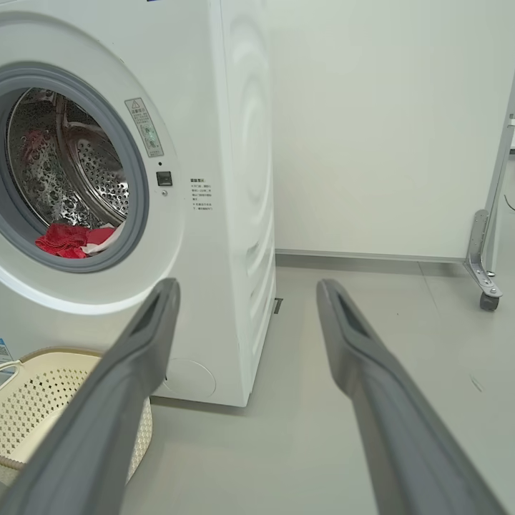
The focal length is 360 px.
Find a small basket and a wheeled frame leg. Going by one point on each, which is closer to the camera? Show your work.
Small basket: pixel (1, 426), depth ≈ 59.6 cm
Wheeled frame leg: pixel (490, 295), depth ≈ 91.0 cm
Compare the depths: 59.6 < 91.0
Closer: small basket
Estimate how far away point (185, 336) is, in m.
0.609
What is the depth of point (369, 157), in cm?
94.4
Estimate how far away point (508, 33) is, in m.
0.750
